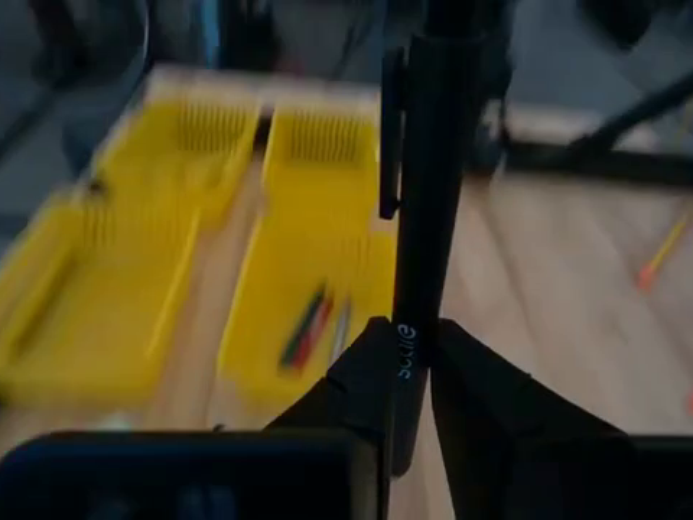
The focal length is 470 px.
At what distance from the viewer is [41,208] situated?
1.698m

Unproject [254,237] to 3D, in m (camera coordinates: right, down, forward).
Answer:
(-0.070, -0.017, 0.368)

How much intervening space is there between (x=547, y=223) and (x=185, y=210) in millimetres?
382

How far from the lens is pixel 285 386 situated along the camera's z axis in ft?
0.944

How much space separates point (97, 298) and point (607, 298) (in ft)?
1.481

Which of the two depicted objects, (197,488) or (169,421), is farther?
(169,421)

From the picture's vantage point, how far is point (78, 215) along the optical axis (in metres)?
0.376

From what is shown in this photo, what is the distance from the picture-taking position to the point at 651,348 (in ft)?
1.300

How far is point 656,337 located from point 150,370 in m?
0.419

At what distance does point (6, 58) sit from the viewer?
2461 millimetres

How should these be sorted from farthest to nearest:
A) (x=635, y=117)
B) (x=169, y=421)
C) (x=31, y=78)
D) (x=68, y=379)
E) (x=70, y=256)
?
(x=31, y=78)
(x=635, y=117)
(x=70, y=256)
(x=169, y=421)
(x=68, y=379)

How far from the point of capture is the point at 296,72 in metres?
2.513

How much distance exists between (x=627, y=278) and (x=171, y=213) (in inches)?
17.27

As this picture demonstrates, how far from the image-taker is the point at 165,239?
15.31 inches

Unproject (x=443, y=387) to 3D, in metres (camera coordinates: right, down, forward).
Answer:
(0.019, 0.024, 0.088)

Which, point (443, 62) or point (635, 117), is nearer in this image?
point (443, 62)

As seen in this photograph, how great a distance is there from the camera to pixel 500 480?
0.203 ft
